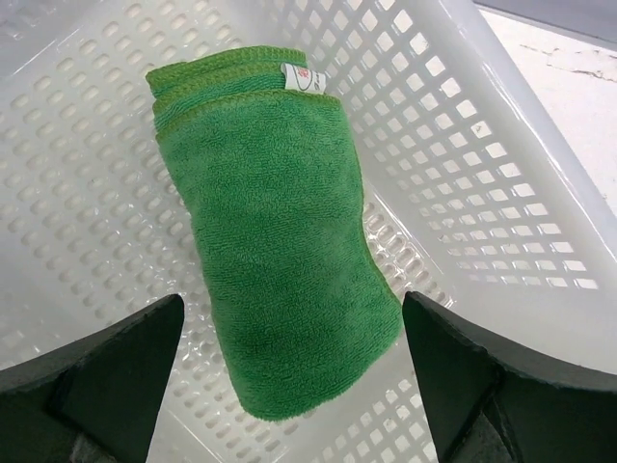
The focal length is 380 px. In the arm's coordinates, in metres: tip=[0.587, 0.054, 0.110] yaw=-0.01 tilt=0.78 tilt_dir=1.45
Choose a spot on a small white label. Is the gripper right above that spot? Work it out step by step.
Small white label: at (303, 79)
Going straight down, the gripper lands at: (292, 290)
Gap right in the image ≈ 0.006 m
Gap up in the image ≈ 0.090 m
Image right, in the arm's axes = (cos(yaw), sin(yaw)) = (cos(-0.01), sin(-0.01)) = (1.000, -0.010)
Image up, in the arm's axes = (-sin(yaw), cos(yaw)) = (0.010, 1.000)
Move = gap right × image right + gap up × image up = 0.006 × (1.000, -0.010) + 0.090 × (0.010, 1.000) = (0.007, 0.090) m
Goal = tip + move = (0.587, 0.054) + (0.007, 0.090) = (0.594, 0.144) m
Distance to move = √(0.007² + 0.090²) = 0.090 m
Lined up (within 0.02 m)? 0.090 ≥ 0.02, so no
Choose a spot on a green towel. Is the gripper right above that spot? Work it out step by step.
Green towel: at (257, 153)
Going straight down, the gripper lands at: (292, 290)
Gap right in the image ≈ -0.014 m
Gap up in the image ≈ 0.057 m
Image right, in the arm's axes = (cos(yaw), sin(yaw)) = (cos(-0.01), sin(-0.01)) = (1.000, -0.010)
Image up, in the arm's axes = (-sin(yaw), cos(yaw)) = (0.010, 1.000)
Move = gap right × image right + gap up × image up = -0.014 × (1.000, -0.010) + 0.057 × (0.010, 1.000) = (-0.013, 0.057) m
Goal = tip + move = (0.587, 0.054) + (-0.013, 0.057) = (0.574, 0.111) m
Distance to move = √((-0.013)² + 0.057²) = 0.058 m
Lined up (within 0.02 m)? 0.058 ≥ 0.02, so no
